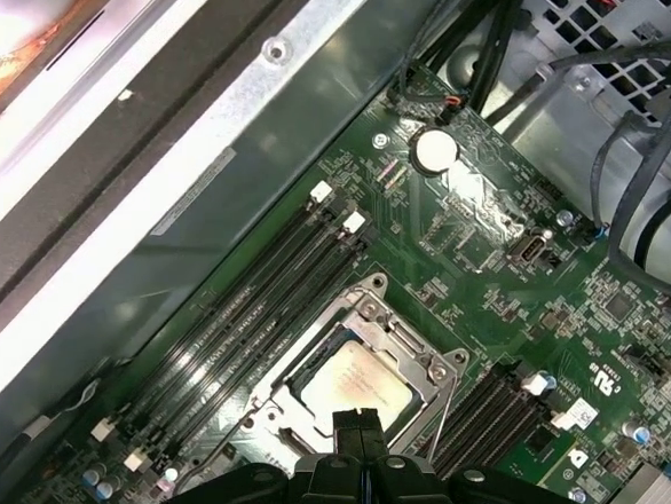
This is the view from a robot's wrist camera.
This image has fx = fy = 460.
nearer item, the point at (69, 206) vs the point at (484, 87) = the point at (69, 206)
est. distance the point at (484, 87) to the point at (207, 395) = 8.3 in
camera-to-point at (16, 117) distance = 9.4 in
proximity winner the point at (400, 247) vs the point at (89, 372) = the point at (89, 372)
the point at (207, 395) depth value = 8.7 in
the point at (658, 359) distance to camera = 9.1 in
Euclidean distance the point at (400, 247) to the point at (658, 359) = 5.7 in
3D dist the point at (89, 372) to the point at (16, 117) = 5.8 in
